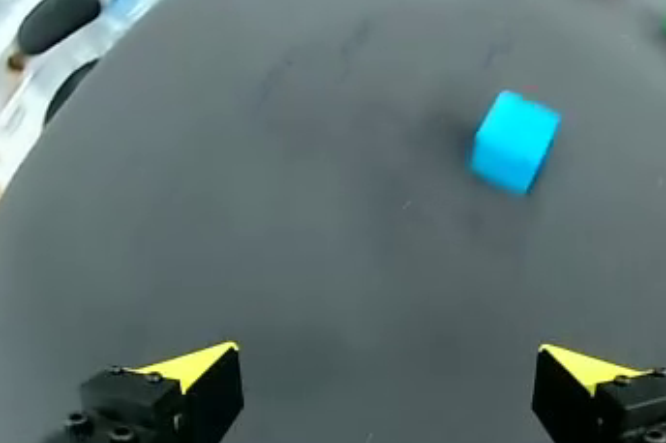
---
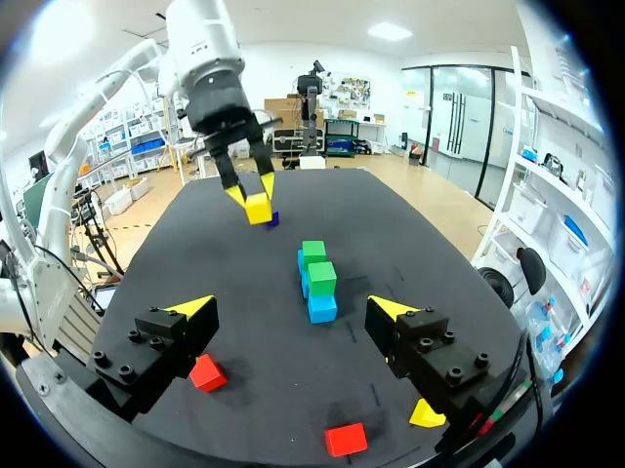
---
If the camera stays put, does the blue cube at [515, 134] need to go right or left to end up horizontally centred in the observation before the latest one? left
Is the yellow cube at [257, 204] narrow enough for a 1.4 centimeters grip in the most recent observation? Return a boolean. False
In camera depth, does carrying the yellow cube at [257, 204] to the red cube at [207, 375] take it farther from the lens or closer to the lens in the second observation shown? closer
